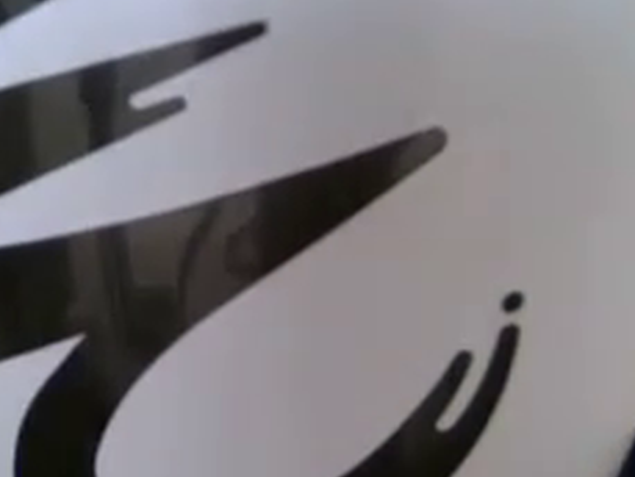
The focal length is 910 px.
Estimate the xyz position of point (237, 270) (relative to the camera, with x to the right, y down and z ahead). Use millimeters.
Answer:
(-5, 2, 59)

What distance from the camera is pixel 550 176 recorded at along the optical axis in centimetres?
6.1

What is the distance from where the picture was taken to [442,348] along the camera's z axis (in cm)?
6.3

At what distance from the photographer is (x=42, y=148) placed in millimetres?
58

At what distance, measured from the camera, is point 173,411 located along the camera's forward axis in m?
0.063

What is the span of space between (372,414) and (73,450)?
0.073ft

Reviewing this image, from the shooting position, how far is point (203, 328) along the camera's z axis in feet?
0.198

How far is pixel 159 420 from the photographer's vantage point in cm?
6.3

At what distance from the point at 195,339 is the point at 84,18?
0.022m

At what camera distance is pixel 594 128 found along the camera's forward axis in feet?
0.199

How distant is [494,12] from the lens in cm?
5.6

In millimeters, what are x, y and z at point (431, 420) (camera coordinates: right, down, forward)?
(8, 13, 65)

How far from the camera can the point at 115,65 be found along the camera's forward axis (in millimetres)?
55

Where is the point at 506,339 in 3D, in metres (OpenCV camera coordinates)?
(0.012, 0.007, 0.065)

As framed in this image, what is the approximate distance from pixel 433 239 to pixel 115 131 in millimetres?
21

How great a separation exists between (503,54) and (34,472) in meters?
0.045

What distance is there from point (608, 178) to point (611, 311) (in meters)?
0.011
